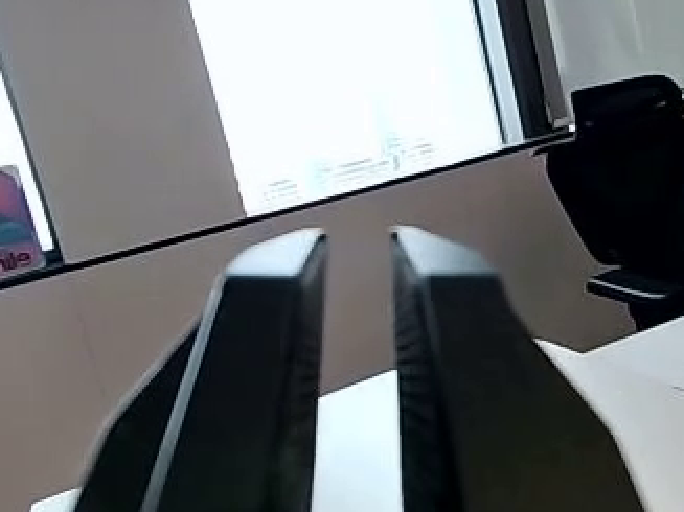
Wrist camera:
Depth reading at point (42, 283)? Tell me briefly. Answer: Point (42, 283) sits about 5.3 feet away.
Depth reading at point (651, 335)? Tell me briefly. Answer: Point (651, 335) sits about 2.6 feet away.
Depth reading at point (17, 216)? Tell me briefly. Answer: Point (17, 216) sits about 5.3 feet away.
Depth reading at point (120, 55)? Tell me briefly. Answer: Point (120, 55) sits about 5.5 feet away.
